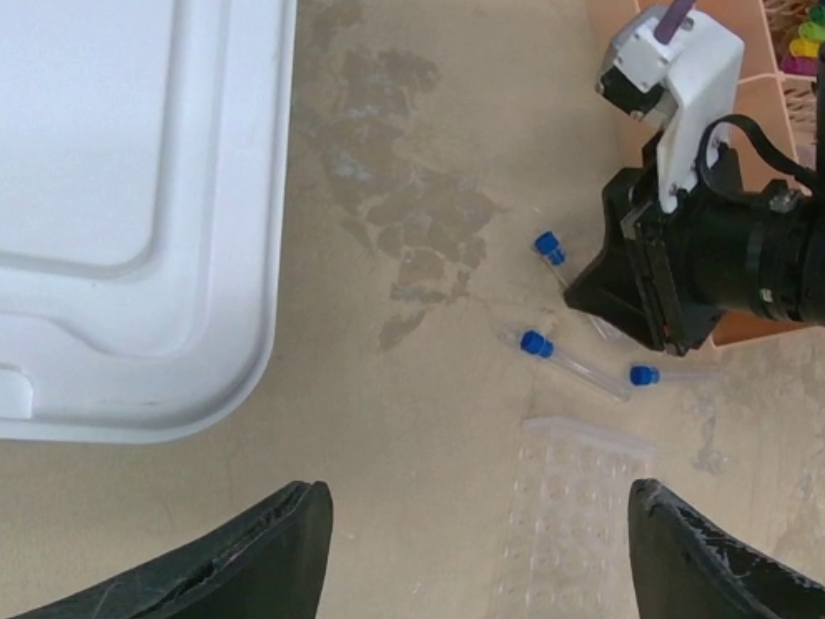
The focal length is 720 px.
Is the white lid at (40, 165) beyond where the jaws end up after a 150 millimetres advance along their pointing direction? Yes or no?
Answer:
no
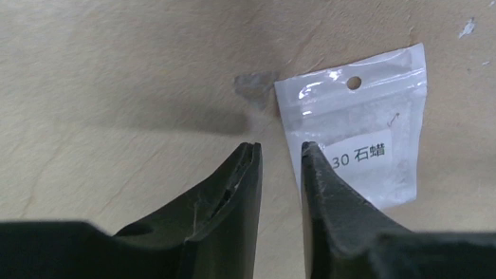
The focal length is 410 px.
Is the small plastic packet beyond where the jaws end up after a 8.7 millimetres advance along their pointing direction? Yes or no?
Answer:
yes
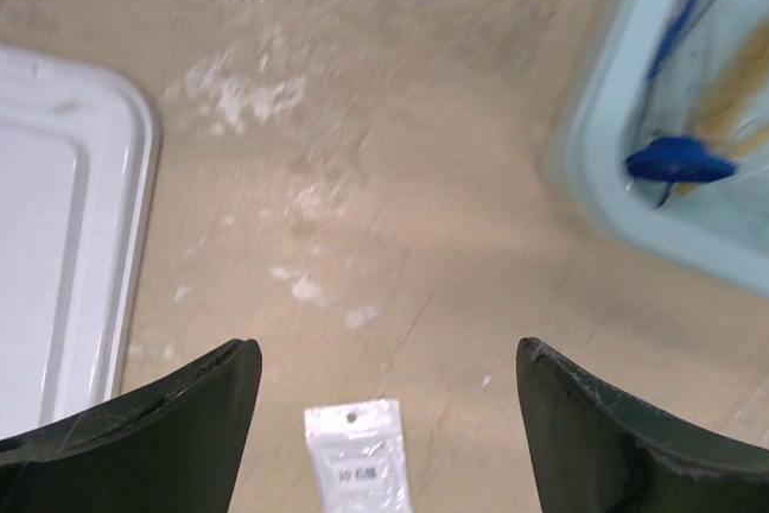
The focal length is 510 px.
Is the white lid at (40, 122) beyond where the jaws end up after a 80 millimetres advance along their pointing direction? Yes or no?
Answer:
yes
